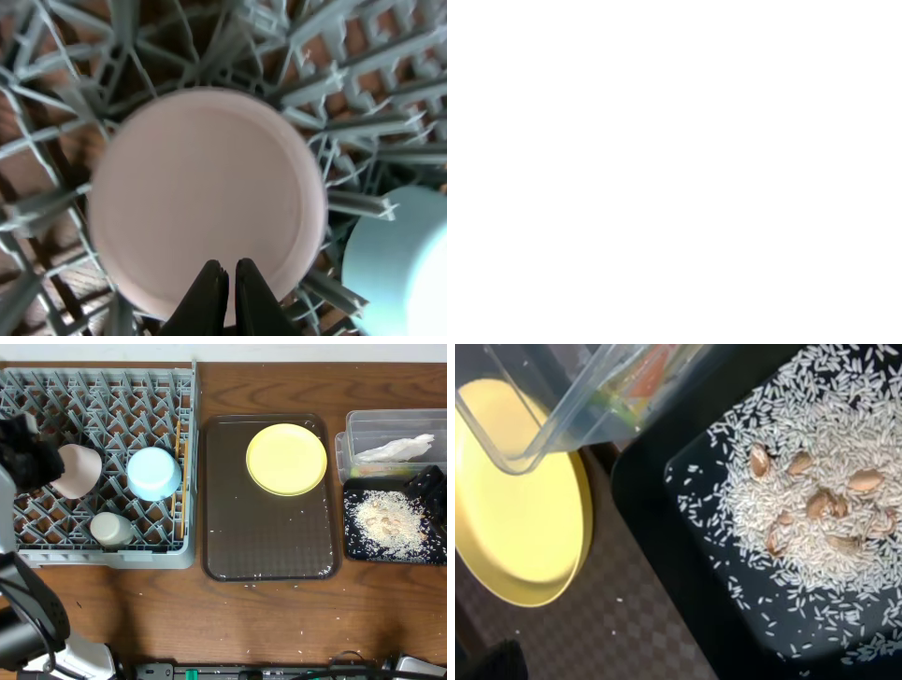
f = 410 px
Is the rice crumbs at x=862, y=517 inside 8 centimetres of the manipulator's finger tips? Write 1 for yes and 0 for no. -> 0
